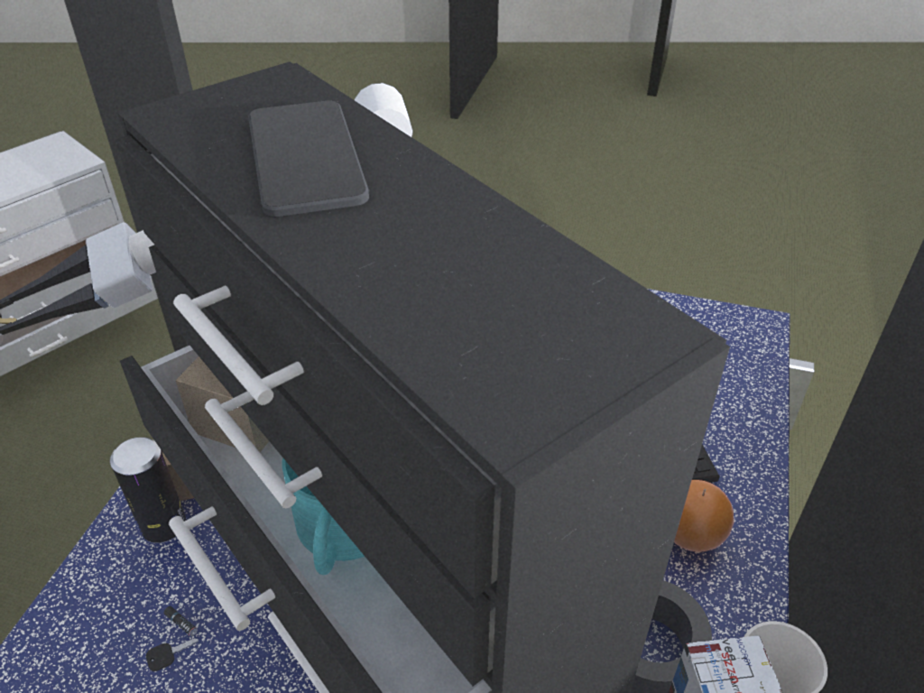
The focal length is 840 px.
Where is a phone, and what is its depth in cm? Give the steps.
Position in the image: (305, 159)
Edges: (255, 165), (355, 150)
Apparent size = sqrt((355 - 255)^2 + (165 - 150)^2) = 101 px
True size ≈ 7.1 cm
Distance = focal length * true size / apparent size = 840 * 7.1 / 101 = 59.0 cm
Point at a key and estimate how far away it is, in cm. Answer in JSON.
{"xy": [164, 654], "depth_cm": 87.5}
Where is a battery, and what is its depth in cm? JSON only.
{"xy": [180, 621], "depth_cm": 89.6}
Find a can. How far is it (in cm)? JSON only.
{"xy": [147, 487], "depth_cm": 91.2}
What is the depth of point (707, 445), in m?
1.09
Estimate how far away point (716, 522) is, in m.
0.93
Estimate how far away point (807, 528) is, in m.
1.52
